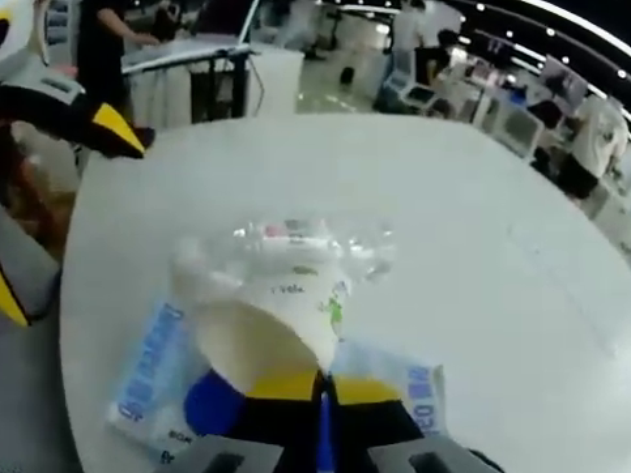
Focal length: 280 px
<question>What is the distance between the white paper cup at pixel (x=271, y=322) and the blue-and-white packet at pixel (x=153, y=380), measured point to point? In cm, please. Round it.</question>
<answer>About 10 centimetres</answer>
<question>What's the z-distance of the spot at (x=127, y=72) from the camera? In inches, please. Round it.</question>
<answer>About 14 inches</answer>
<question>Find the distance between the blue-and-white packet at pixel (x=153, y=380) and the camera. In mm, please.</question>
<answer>About 138 millimetres</answer>
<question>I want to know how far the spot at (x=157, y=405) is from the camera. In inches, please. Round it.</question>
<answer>About 5 inches</answer>
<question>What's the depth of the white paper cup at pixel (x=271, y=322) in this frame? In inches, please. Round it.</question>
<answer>About 5 inches</answer>
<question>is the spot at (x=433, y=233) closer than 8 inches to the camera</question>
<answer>Nope</answer>
